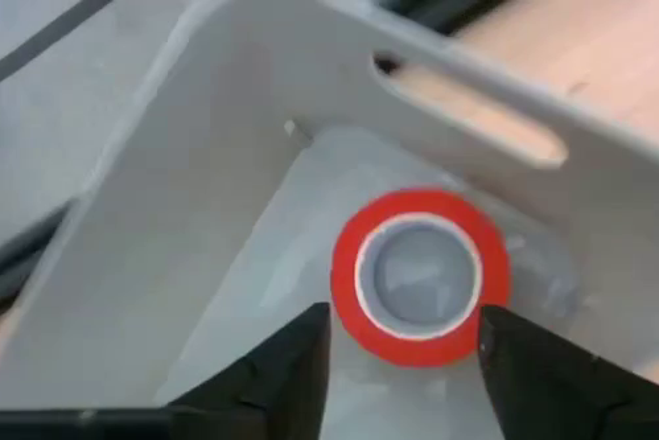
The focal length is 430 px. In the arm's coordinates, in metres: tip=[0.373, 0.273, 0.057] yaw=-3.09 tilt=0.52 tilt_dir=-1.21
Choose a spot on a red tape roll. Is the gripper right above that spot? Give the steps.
Red tape roll: at (420, 275)
Going straight down, the gripper lands at: (408, 314)
Error right in the picture ≈ 0.004 m
Error up in the picture ≈ 0.013 m
Picture right, in the arm's axes = (cos(yaw), sin(yaw)) = (cos(-3.09), sin(-3.09)) = (-0.999, -0.052)
Picture up, in the arm's axes = (-sin(yaw), cos(yaw)) = (0.052, -0.999)
Move = error right × picture right + error up × picture up = 0.004 × (-0.999, -0.052) + 0.013 × (0.052, -0.999) = (-0.003, -0.013) m
Target = tip + move = (0.373, 0.273) + (-0.003, -0.013) = (0.370, 0.260) m
Distance to move = √((-0.003)² + (-0.013)²) = 0.013 m
Lined up (within 0.02 m)? 0.013 < 0.02, so yes
